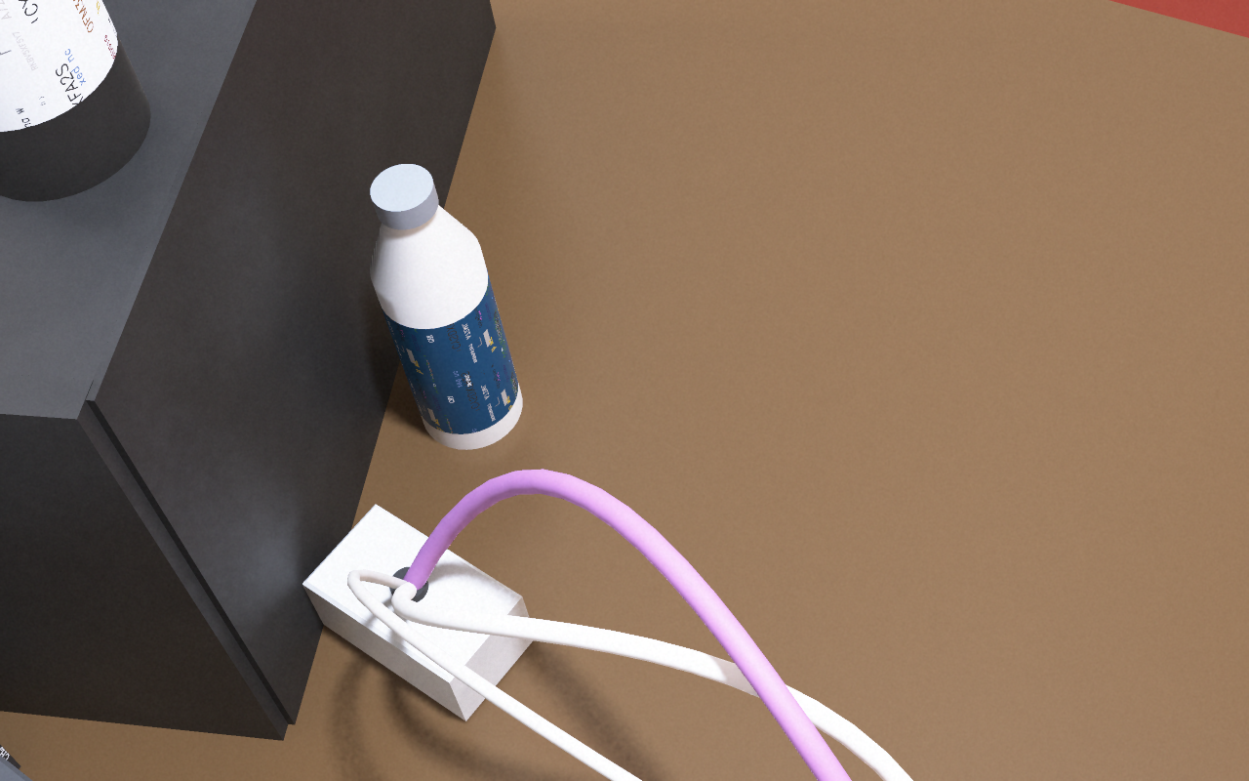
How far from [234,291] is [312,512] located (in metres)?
0.151

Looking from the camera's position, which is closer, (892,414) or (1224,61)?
(892,414)

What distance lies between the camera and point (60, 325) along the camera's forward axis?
665mm

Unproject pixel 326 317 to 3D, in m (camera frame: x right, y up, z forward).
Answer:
(-0.148, 0.036, 0.870)

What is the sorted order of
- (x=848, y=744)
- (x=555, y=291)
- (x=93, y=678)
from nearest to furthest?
1. (x=848, y=744)
2. (x=93, y=678)
3. (x=555, y=291)

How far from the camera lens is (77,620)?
0.781 m

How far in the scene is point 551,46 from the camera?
44.34 inches

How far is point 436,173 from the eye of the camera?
103.5 cm

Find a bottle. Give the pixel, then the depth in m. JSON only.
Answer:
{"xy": [442, 313], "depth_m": 0.854}

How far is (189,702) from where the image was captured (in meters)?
0.838

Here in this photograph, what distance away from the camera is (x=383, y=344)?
0.960 metres

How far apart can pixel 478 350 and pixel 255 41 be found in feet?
0.660

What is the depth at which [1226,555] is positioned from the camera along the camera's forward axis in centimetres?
85.8

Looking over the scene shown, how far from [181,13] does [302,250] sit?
4.97 inches

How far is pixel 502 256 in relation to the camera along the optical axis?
1026 mm

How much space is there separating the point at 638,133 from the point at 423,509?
28.7 centimetres

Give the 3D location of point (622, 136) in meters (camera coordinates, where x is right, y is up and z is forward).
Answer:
(-0.001, 0.155, 1.072)

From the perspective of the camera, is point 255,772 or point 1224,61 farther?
point 1224,61
